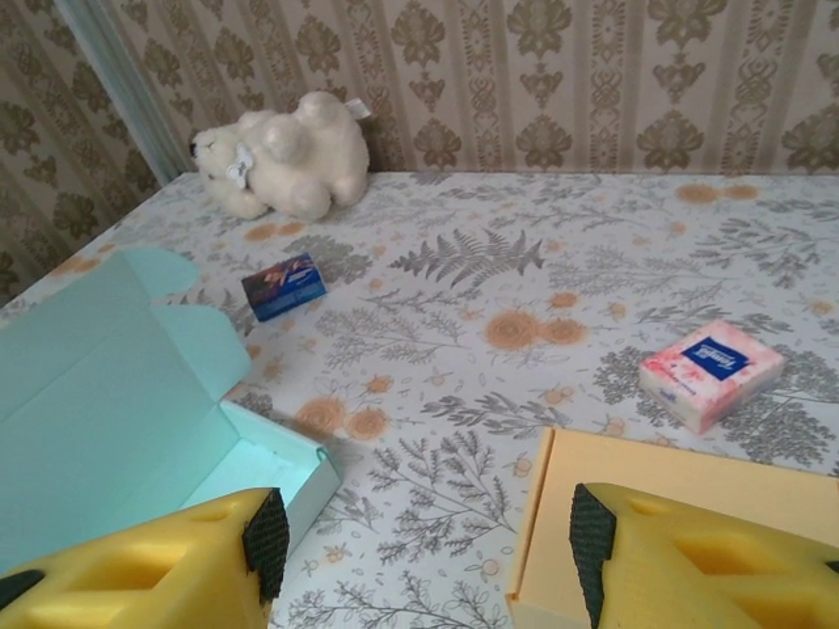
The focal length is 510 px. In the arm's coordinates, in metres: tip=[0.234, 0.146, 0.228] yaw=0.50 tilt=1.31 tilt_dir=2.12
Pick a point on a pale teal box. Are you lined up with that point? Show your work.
Pale teal box: pixel (121, 435)
Where the gripper would land if lowered vertically: below the picture
Gap right in the picture ≈ -0.211 m
Gap up in the picture ≈ 0.140 m
Picture right, in the arm's axes = (cos(yaw), sin(yaw)) = (cos(0.50), sin(0.50)) = (0.878, 0.479)
Picture up, in the arm's axes = (-sin(yaw), cos(yaw)) = (-0.479, 0.878)
Move = gap right × picture right + gap up × picture up = -0.211 × (0.878, 0.479) + 0.140 × (-0.479, 0.878) = (-0.252, 0.022) m
New position = tip + move = (0.234, 0.146) + (-0.252, 0.022) = (-0.018, 0.168) m
Length of the move = √((-0.252)² + 0.022²) = 0.253 m
Lined up (within 0.02 m)? 0.253 ≥ 0.02, so no
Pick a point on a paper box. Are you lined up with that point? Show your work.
Paper box: pixel (791, 501)
Where the gripper would land if lowered vertically: below the picture
Gap right in the picture ≈ 0.148 m
Gap up in the picture ≈ 0.080 m
Picture right, in the arm's axes = (cos(yaw), sin(yaw)) = (cos(0.50), sin(0.50)) = (0.878, 0.479)
Picture up, in the arm's axes = (-sin(yaw), cos(yaw)) = (-0.479, 0.878)
Move = gap right × picture right + gap up × picture up = 0.148 × (0.878, 0.479) + 0.080 × (-0.479, 0.878) = (0.092, 0.141) m
New position = tip + move = (0.234, 0.146) + (0.092, 0.141) = (0.326, 0.287) m
Length of the move = √(0.092² + 0.141²) = 0.168 m
Lined up (within 0.02 m)? 0.168 ≥ 0.02, so no
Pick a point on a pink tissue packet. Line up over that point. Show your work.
Pink tissue packet: pixel (717, 367)
Where the gripper would land if lowered vertically: below the picture
Gap right in the picture ≈ 0.158 m
Gap up in the picture ≈ 0.178 m
Picture right, in the arm's axes = (cos(yaw), sin(yaw)) = (cos(0.50), sin(0.50)) = (0.878, 0.479)
Picture up, in the arm's axes = (-sin(yaw), cos(yaw)) = (-0.479, 0.878)
Move = gap right × picture right + gap up × picture up = 0.158 × (0.878, 0.479) + 0.178 × (-0.479, 0.878) = (0.053, 0.232) m
New position = tip + move = (0.234, 0.146) + (0.053, 0.232) = (0.287, 0.378) m
Length of the move = √(0.053² + 0.232²) = 0.238 m
Already lined up (within 0.02 m)? 0.238 ≥ 0.02, so no
